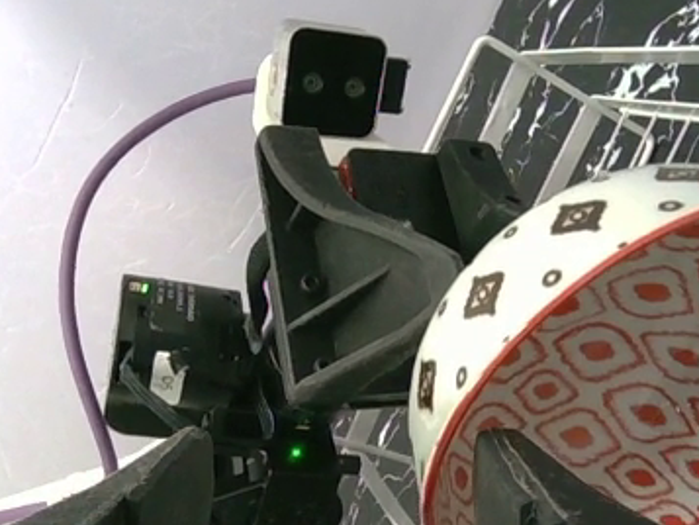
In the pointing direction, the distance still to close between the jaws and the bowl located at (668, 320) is 0.06 m.
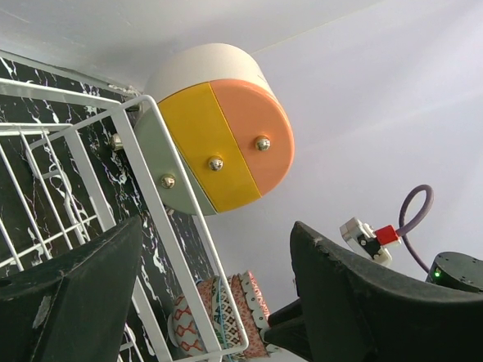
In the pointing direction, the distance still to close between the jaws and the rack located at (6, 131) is 0.10 m.
